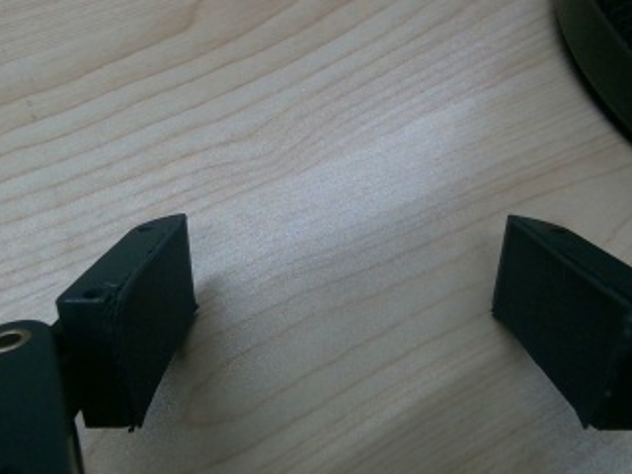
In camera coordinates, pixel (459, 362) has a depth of 3.8 inches.
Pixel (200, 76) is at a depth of 5.4 inches.
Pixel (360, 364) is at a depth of 3.8 inches.
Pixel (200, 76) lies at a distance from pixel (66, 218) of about 2.4 inches.
